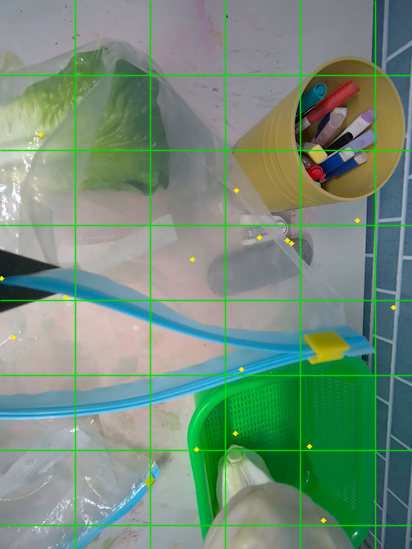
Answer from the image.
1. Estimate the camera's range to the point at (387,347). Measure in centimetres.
Its depth is about 44.6 centimetres.
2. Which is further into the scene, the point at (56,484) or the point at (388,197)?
The point at (388,197), I'd say.
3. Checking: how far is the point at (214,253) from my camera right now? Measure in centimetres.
Approximately 35.3 centimetres.
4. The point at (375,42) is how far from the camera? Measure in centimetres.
Its depth is about 39.9 centimetres.
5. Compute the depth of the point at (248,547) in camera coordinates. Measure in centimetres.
I'd say 21.8 centimetres.
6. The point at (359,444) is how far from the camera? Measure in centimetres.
Maybe 37.5 centimetres.
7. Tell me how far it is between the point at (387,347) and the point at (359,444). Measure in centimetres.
~17.6 centimetres
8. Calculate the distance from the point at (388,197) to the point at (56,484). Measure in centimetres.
Around 66.5 centimetres, point to point.
